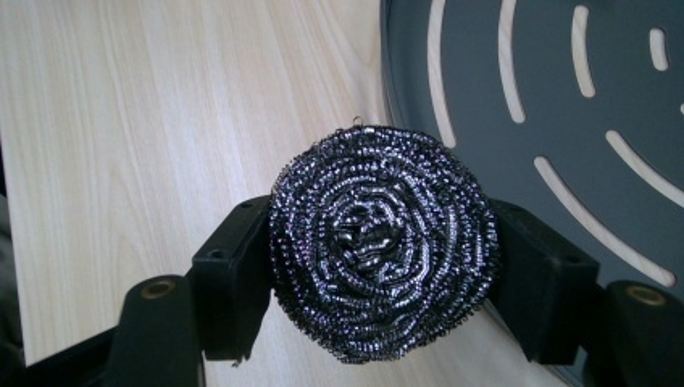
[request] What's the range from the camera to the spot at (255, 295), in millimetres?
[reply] about 76 millimetres
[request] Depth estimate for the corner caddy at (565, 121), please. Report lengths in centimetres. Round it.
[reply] about 19 centimetres
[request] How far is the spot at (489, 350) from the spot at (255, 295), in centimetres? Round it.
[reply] about 15 centimetres
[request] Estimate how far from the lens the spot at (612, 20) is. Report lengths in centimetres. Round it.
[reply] about 19 centimetres
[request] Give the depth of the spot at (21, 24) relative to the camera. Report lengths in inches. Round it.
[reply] about 9 inches
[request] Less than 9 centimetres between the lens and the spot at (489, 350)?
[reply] nope
